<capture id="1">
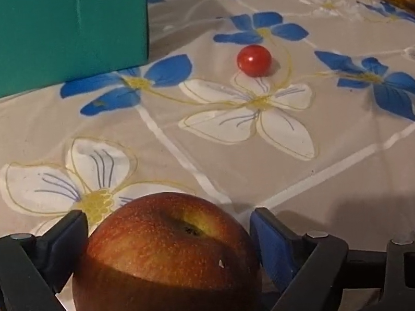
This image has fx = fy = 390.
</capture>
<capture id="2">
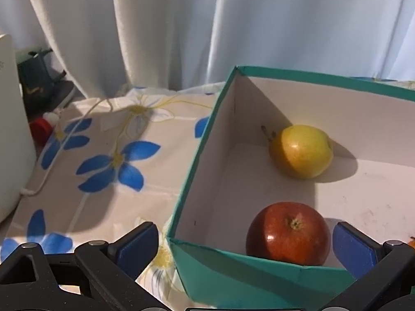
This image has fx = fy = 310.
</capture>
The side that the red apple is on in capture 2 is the right.
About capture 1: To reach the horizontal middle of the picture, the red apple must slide right.
